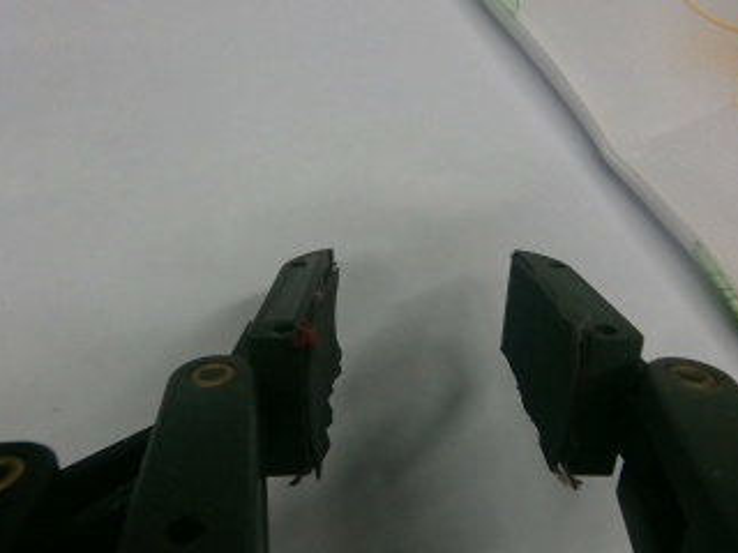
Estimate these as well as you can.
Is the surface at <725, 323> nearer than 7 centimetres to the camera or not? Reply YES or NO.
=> NO
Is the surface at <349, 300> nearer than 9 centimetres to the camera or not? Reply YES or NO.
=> NO
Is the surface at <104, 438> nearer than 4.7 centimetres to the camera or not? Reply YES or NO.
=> NO
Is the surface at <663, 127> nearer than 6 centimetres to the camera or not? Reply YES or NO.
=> NO
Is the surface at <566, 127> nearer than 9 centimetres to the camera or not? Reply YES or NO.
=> NO
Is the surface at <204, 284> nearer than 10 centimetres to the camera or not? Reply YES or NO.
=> NO
